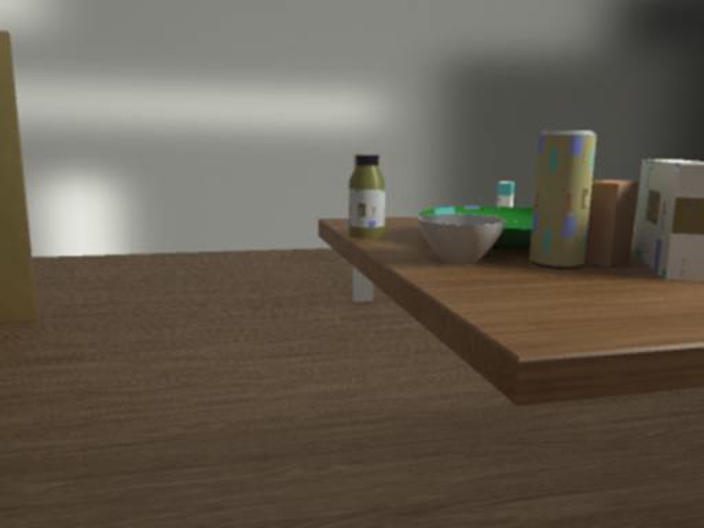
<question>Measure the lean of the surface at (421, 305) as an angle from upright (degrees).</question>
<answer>0</answer>
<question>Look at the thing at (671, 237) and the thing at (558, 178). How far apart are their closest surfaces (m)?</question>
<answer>0.066</answer>
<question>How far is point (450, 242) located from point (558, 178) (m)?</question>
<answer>0.119</answer>
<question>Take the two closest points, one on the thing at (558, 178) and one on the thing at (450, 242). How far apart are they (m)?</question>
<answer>0.027</answer>
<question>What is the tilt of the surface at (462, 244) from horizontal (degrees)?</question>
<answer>58</answer>
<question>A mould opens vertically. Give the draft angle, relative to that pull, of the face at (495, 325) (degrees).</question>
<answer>90</answer>
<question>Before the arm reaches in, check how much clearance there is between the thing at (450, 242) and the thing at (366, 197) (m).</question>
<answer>0.119</answer>
